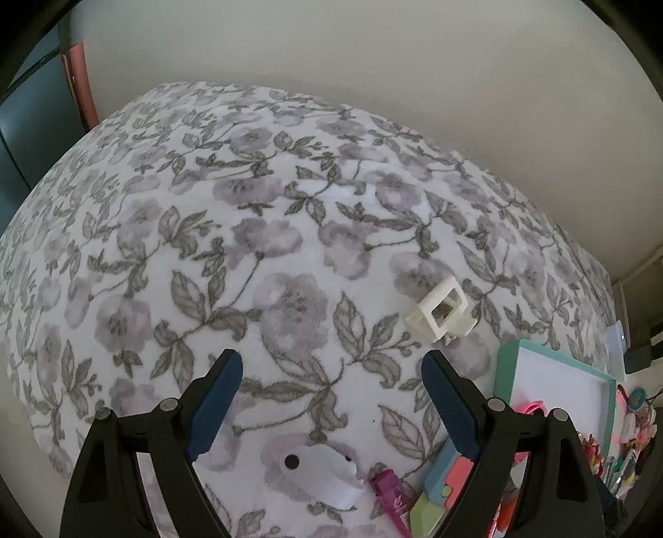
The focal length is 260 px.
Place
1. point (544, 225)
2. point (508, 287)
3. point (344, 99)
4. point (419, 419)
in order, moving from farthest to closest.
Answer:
point (344, 99) > point (544, 225) > point (508, 287) > point (419, 419)

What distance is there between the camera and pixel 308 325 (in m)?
0.20

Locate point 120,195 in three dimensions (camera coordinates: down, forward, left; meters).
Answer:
(-0.119, 0.237, 0.280)

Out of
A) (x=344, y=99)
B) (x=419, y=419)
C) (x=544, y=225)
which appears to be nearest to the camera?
(x=419, y=419)

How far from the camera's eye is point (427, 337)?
0.21 metres

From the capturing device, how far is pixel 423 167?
0.32m

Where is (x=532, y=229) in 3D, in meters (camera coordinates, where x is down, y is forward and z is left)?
(-0.087, 0.305, -0.323)

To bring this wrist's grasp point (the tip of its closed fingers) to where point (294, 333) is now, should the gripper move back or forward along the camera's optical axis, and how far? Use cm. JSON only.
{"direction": "forward", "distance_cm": 6.7}

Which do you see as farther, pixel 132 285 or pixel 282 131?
pixel 282 131

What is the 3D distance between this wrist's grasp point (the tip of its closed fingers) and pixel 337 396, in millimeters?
70

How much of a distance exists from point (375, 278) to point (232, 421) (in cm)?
17.1

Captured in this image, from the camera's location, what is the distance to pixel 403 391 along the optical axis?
0.19 meters

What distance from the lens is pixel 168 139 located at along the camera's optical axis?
0.30 metres

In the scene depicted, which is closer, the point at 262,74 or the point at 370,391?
the point at 370,391

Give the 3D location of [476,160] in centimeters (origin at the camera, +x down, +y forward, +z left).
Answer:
(-22.1, 36.1, -26.1)

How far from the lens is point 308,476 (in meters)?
0.12

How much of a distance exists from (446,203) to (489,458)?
11.02 inches

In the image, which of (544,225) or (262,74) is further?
(262,74)

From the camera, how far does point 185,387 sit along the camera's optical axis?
6.47 inches

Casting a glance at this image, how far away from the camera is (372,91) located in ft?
1.19

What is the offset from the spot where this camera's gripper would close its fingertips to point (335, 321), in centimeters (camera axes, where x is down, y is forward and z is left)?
(-0.4, 7.6, -0.4)

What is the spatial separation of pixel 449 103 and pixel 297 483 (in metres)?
0.53

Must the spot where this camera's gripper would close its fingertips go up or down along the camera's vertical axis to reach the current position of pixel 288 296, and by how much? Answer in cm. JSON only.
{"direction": "up", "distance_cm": 2.5}

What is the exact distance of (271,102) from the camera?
0.37 m

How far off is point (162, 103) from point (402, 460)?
2.381 ft

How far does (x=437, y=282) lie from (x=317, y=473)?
0.647ft

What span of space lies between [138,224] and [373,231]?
10.31 inches
